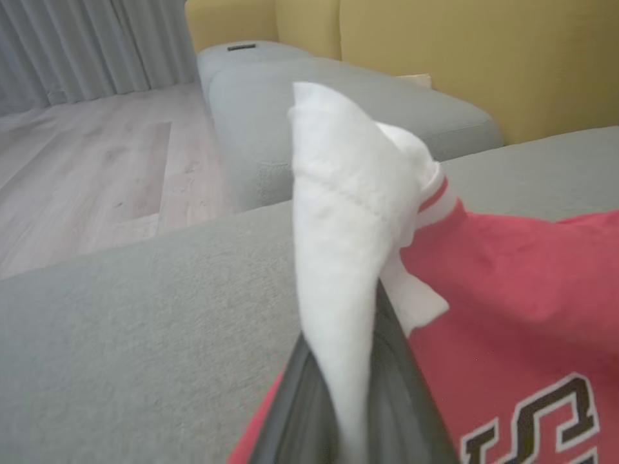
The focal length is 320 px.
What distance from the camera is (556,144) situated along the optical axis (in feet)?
1.289

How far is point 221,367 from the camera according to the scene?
0.182m

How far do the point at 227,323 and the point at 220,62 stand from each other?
1.609 m

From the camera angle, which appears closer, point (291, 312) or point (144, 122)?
point (291, 312)

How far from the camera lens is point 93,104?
2.918 m

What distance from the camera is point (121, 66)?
3078 mm

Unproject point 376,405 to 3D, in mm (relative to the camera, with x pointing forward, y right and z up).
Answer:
(62, 14, -36)

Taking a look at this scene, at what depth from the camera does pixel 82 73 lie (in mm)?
3025

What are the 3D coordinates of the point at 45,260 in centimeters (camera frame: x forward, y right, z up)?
(99.1, -77.0, -8.3)

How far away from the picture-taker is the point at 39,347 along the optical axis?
22.3 cm

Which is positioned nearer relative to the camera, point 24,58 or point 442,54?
point 442,54

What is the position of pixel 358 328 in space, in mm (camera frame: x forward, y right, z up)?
(68, 11, -21)

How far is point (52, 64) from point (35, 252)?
2766mm

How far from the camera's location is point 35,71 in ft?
9.637

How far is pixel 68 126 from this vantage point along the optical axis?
2.344m

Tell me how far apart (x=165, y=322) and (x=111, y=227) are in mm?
1048

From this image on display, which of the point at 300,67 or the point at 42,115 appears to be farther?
the point at 42,115

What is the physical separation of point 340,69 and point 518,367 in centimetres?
111.9

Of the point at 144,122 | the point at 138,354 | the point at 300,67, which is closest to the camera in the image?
the point at 138,354

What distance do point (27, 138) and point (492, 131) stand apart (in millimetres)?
2713

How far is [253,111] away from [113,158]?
1250 mm

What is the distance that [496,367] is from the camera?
11.1 cm

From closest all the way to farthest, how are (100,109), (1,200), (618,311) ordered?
(618,311), (1,200), (100,109)
